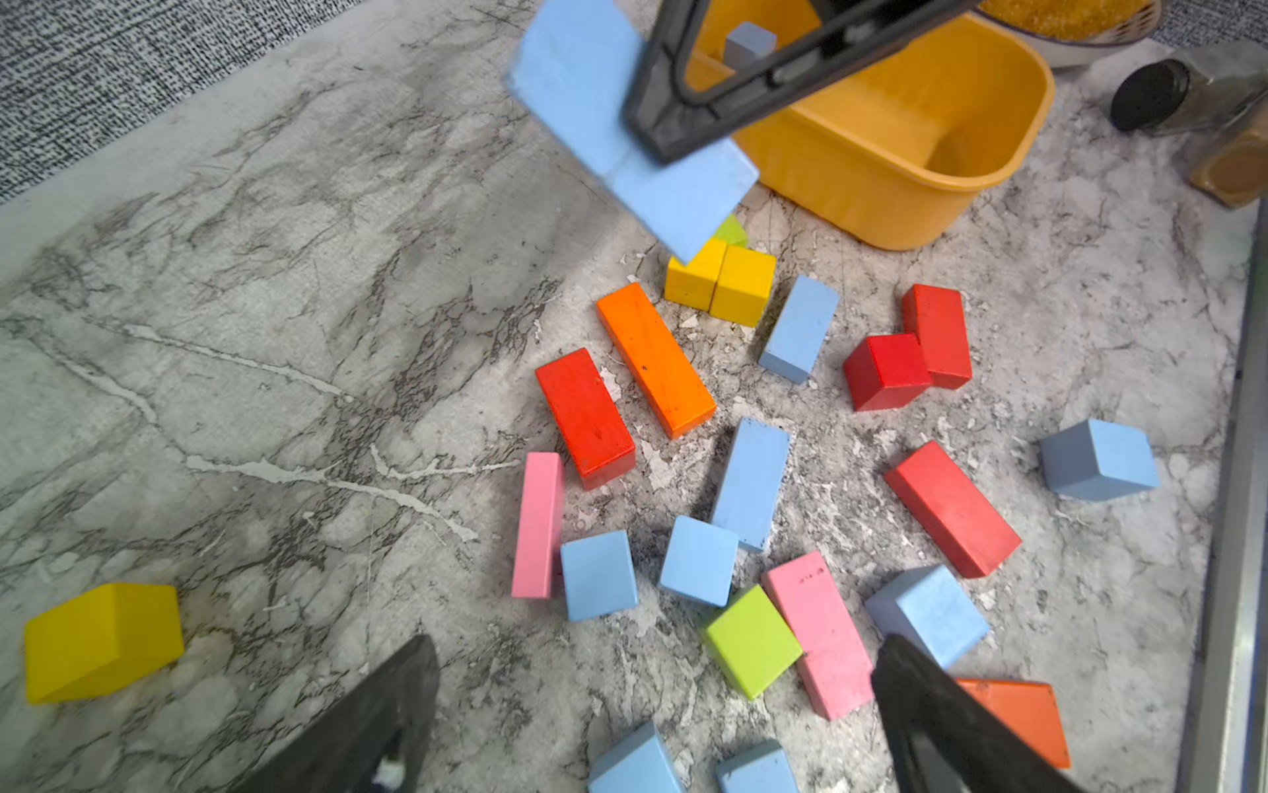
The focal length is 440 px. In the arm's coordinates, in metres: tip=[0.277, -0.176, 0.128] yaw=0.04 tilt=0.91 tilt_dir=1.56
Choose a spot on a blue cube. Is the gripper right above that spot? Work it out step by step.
Blue cube: at (601, 590)
Spot straight below the gripper: (632, 640)
Gap right in the image ≈ -0.013 m
Gap up in the image ≈ 0.018 m
Image right, in the arm's axes = (cos(yaw), sin(yaw)) = (cos(0.04), sin(0.04)) = (0.999, 0.040)
Image up, in the arm's axes = (-sin(yaw), cos(yaw)) = (-0.040, 0.999)
Move = gap right × image right + gap up × image up = -0.013 × (0.999, 0.040) + 0.018 × (-0.040, 0.999) = (-0.014, 0.017) m
Target = tip + move = (0.277, -0.176) + (-0.014, 0.017) = (0.263, -0.159) m
Length of the move = √((-0.014)² + 0.017²) = 0.022 m
Lined up (within 0.02 m)? 0.022 ≥ 0.02, so no
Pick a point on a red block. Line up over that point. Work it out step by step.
Red block: at (948, 505)
Spot straight below the gripper: (632, 640)
Gap right in the image ≈ 0.154 m
Gap up in the image ≈ 0.055 m
Image right, in the arm's axes = (cos(yaw), sin(yaw)) = (cos(0.04), sin(0.04)) = (0.999, 0.040)
Image up, in the arm's axes = (-sin(yaw), cos(yaw)) = (-0.040, 0.999)
Move = gap right × image right + gap up × image up = 0.154 × (0.999, 0.040) + 0.055 × (-0.040, 0.999) = (0.152, 0.061) m
Target = tip + move = (0.277, -0.176) + (0.152, 0.061) = (0.429, -0.115) m
Length of the move = √(0.152² + 0.061²) = 0.164 m
Already lined up (within 0.02 m)? 0.164 ≥ 0.02, so no
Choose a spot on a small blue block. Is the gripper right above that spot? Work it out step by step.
Small blue block: at (1098, 458)
Spot straight below the gripper: (632, 640)
Gap right in the image ≈ 0.226 m
Gap up in the image ≈ 0.073 m
Image right, in the arm's axes = (cos(yaw), sin(yaw)) = (cos(0.04), sin(0.04)) = (0.999, 0.040)
Image up, in the arm's axes = (-sin(yaw), cos(yaw)) = (-0.040, 0.999)
Move = gap right × image right + gap up × image up = 0.226 × (0.999, 0.040) + 0.073 × (-0.040, 0.999) = (0.223, 0.082) m
Target = tip + move = (0.277, -0.176) + (0.223, 0.082) = (0.500, -0.094) m
Length of the move = √(0.223² + 0.082²) = 0.238 m
Lined up (within 0.02 m)? 0.238 ≥ 0.02, so no
